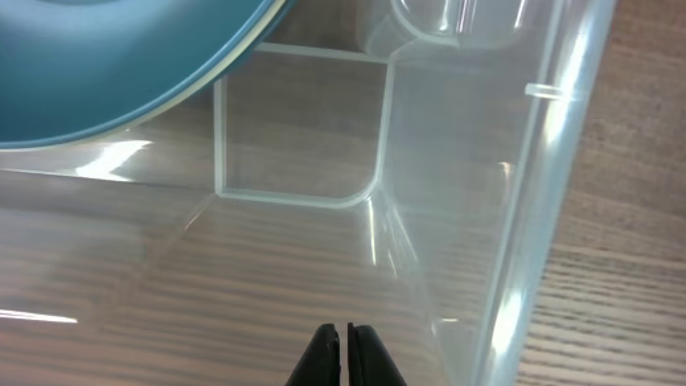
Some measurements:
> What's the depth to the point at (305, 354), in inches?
3.0
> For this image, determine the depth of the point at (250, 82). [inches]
7.5
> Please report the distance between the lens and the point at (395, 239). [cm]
21.4
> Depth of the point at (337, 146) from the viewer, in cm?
20.0
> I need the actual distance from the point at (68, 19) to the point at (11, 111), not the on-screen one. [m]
0.045
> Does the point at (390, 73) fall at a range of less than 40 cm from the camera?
yes
